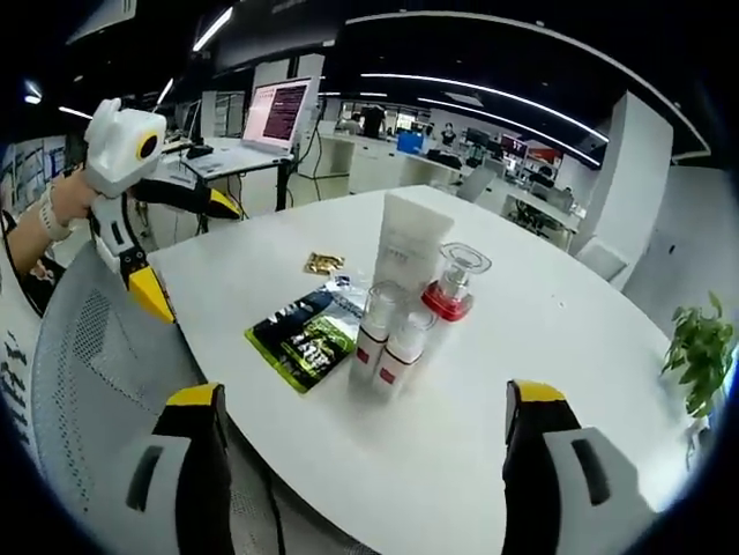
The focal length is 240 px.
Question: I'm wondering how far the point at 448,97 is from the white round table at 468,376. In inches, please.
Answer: 229.9

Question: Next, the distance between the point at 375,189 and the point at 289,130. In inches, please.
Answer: 90.6

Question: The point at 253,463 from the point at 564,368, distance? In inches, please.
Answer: 18.2

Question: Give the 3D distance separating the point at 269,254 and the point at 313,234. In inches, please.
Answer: 4.9

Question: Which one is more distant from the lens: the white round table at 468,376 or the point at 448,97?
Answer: point at 448,97

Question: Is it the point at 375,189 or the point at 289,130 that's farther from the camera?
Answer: point at 375,189

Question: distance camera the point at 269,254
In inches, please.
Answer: 16.7

